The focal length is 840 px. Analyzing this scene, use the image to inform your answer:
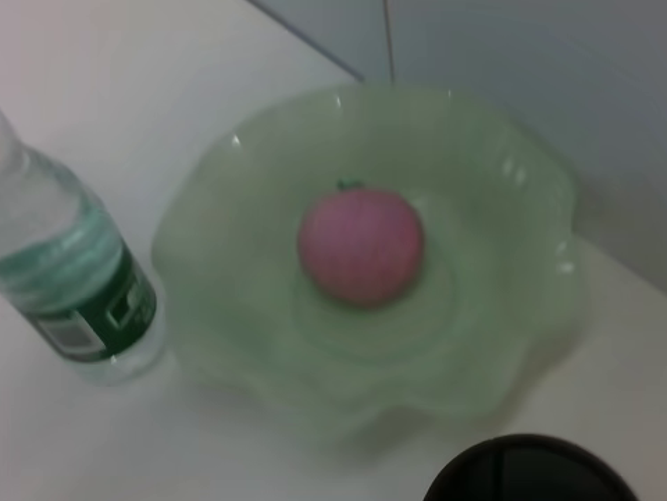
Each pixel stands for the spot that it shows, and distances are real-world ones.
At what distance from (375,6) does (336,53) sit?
3.19 inches

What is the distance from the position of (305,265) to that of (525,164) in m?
0.13

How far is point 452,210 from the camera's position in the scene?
48.7 centimetres

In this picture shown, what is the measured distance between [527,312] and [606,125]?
0.323 feet

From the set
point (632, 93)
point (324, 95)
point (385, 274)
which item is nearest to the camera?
point (632, 93)

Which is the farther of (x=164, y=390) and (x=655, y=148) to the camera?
(x=164, y=390)

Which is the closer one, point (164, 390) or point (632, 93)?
point (632, 93)

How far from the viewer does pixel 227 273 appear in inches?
18.06

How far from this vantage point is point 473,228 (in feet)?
1.57

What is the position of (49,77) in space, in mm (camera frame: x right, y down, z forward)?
(-197, -120, 609)

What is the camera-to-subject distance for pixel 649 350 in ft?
1.41

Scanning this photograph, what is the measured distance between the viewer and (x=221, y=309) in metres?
0.44

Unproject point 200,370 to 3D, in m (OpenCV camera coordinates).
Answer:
(-0.063, 0.057, 0.404)

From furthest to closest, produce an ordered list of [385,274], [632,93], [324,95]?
[324,95], [385,274], [632,93]

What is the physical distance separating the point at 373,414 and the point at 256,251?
11.5 centimetres

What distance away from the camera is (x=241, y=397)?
44.6cm

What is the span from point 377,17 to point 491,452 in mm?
294

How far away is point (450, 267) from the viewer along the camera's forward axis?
1.543 ft

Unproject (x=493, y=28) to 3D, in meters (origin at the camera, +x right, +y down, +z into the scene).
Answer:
(0.081, -0.111, 0.424)

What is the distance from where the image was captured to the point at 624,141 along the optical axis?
400mm

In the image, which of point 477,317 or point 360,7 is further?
point 360,7

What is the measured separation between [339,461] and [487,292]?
0.12 metres

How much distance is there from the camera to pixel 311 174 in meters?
0.49
